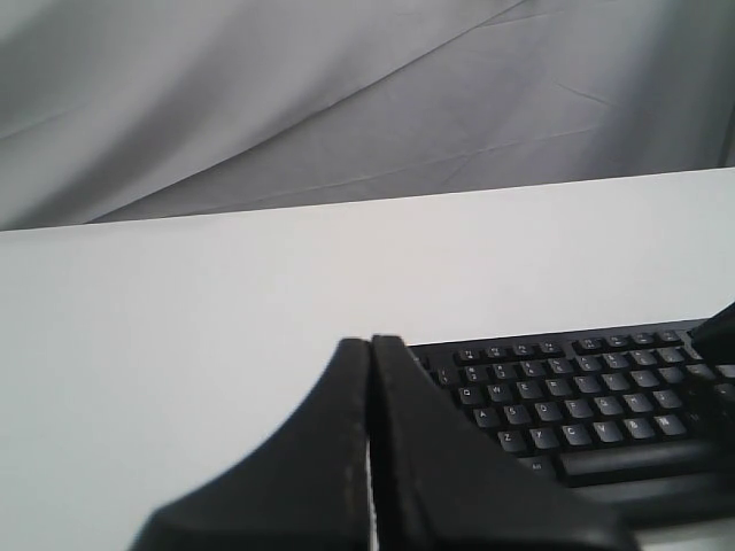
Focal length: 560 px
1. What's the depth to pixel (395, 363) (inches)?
4.1 in
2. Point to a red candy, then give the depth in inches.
No red candy visible
